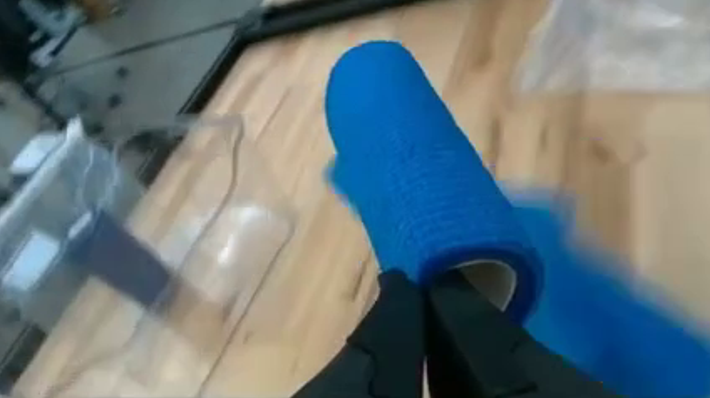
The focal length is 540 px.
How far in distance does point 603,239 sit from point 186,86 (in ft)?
9.790

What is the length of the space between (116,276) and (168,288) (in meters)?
0.058

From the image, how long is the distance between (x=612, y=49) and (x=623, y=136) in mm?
109

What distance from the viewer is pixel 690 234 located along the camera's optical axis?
326mm

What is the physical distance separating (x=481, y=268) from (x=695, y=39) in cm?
43.3

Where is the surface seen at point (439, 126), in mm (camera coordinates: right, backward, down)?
(21, -134, -18)

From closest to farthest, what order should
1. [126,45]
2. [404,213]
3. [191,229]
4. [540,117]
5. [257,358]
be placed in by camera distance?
[404,213], [257,358], [540,117], [191,229], [126,45]

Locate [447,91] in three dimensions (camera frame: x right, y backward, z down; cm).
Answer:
(9.1, -53.1, -10.6)

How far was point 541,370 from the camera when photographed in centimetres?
6.4

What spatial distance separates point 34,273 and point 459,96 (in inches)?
15.22

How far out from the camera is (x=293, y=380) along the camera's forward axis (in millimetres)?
381

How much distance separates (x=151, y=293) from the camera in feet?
1.604

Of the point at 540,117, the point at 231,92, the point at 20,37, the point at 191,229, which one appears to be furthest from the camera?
the point at 20,37

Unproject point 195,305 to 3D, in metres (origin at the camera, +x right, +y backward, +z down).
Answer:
(-0.141, -0.481, 0.094)

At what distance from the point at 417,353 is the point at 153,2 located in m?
5.043

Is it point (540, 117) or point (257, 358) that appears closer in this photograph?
point (257, 358)

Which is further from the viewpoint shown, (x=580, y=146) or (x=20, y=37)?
(x=20, y=37)

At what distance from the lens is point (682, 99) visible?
39.9 centimetres

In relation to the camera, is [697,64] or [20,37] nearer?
[697,64]

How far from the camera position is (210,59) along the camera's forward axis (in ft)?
10.394

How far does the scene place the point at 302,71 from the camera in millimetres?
696

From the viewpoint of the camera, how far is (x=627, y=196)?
1.198 ft

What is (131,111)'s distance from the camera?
313.5cm
